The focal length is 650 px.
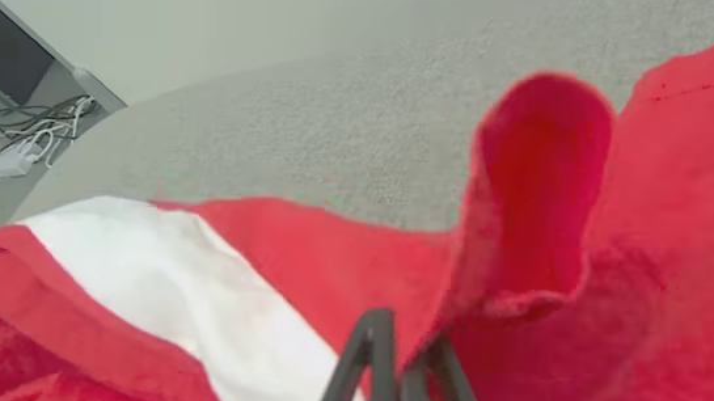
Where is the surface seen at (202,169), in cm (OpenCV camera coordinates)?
(-9.1, -1.7, 39.7)

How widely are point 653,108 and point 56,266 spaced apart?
0.173 meters

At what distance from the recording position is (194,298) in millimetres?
142

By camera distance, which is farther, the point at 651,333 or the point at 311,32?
the point at 311,32

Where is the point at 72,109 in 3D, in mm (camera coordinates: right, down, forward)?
(-786, -246, 1896)

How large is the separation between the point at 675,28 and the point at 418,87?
0.397 ft

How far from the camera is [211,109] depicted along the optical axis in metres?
0.464

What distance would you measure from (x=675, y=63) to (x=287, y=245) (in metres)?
0.137

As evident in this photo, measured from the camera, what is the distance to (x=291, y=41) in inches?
35.22

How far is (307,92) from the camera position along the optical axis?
0.398 m

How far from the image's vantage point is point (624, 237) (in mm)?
166

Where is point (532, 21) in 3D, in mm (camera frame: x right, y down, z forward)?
(85, -85, 319)

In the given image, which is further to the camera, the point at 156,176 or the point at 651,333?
the point at 156,176

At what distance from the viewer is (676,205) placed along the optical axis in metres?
0.166

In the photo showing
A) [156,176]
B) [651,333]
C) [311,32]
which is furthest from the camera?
[311,32]

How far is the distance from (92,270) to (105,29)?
3.241ft

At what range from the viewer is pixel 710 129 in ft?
0.580

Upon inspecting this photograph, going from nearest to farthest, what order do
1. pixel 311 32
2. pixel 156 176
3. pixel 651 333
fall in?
1. pixel 651 333
2. pixel 156 176
3. pixel 311 32

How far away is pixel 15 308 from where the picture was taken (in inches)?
6.75

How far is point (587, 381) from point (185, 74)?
1008mm

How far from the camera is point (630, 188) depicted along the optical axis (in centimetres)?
17.8

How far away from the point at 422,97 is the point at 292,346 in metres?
0.213
